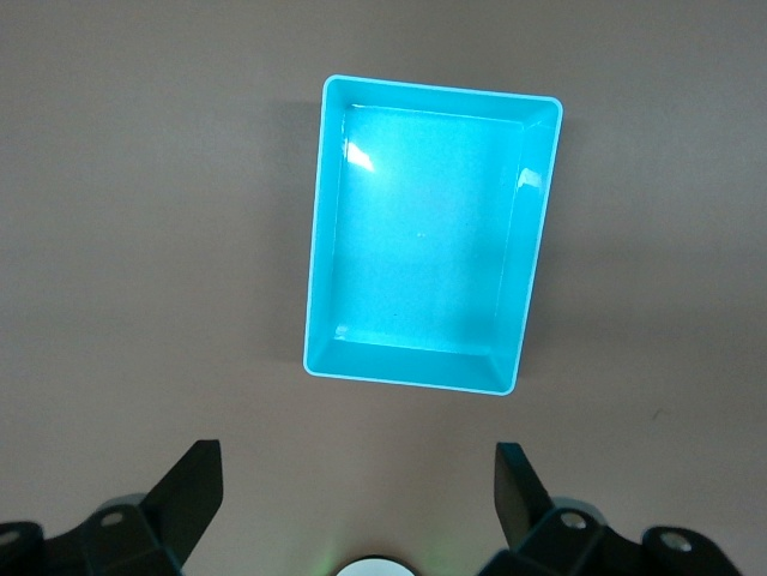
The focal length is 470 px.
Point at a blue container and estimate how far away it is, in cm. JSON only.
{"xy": [435, 174], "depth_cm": 57.9}
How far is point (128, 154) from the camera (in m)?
0.580
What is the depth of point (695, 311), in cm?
61.3
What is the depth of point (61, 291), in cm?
62.1
